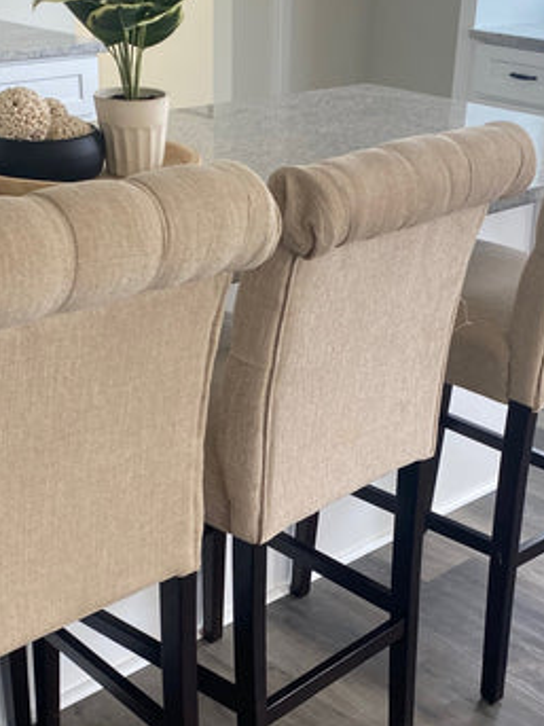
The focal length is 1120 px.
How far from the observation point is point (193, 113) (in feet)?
8.16

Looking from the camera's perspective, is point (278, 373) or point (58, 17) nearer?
point (278, 373)

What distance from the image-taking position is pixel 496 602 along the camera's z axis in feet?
6.98

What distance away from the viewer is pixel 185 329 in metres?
1.27

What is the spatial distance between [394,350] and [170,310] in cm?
47

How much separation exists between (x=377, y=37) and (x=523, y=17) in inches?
35.1

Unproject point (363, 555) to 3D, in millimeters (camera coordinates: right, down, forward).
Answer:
(218, 462, 2663)

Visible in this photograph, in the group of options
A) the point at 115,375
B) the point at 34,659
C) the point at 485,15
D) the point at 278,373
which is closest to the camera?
the point at 115,375

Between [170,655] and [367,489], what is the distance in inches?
31.2

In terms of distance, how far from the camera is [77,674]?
7.01 feet

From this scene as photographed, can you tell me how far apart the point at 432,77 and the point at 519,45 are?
0.85 m

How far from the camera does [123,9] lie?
1.59 metres

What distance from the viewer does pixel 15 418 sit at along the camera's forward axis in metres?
1.15

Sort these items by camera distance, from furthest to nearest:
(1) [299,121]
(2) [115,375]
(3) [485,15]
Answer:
(3) [485,15] > (1) [299,121] > (2) [115,375]

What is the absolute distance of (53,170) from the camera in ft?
5.21

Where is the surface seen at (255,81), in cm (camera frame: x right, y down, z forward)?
(-7, -124, 523)

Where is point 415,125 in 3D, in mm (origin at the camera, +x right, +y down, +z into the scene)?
(292, -473, 2341)

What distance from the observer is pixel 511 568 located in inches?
82.9

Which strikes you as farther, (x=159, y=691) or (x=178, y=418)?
(x=159, y=691)

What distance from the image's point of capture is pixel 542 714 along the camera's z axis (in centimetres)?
216

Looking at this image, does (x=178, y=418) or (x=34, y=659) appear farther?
(x=34, y=659)

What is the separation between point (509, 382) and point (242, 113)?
2.87ft

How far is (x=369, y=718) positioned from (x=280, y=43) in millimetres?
3626
